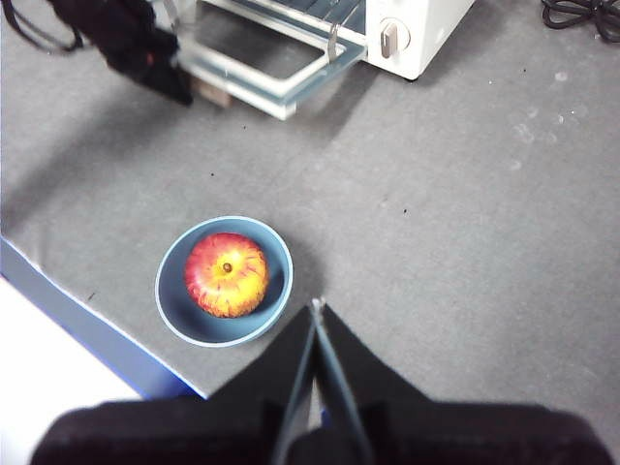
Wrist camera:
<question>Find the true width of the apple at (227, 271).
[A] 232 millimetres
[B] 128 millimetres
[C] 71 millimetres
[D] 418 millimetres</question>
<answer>C</answer>
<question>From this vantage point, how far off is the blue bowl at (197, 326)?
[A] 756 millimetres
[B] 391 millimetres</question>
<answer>B</answer>
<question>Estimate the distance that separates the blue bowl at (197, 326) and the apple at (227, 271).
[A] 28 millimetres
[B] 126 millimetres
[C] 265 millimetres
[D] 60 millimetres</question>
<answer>D</answer>
